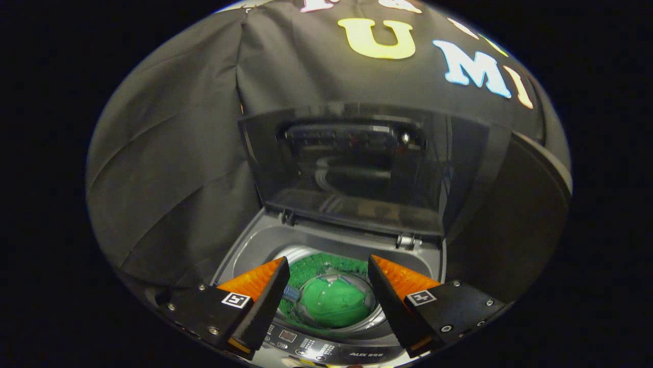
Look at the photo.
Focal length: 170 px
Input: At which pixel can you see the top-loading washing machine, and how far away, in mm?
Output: 255,245, 303 millimetres
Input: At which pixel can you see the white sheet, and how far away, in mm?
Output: Not in this picture
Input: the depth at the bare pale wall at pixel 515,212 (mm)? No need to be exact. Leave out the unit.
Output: Not in the image
